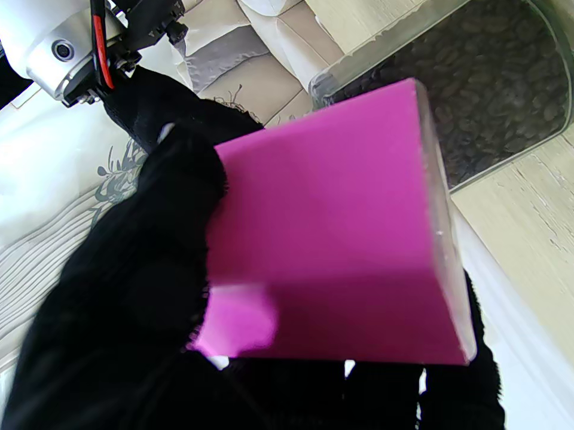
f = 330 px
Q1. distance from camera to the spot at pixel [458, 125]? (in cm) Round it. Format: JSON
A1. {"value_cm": 17}

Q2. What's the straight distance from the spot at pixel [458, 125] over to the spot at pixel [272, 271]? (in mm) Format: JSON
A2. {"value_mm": 138}

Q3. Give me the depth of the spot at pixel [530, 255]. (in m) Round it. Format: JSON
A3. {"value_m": 0.35}

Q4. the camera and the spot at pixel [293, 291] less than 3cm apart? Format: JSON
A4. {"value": false}

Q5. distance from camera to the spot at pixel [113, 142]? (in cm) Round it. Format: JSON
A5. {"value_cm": 80}

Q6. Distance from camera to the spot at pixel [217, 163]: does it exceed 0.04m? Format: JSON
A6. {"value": true}

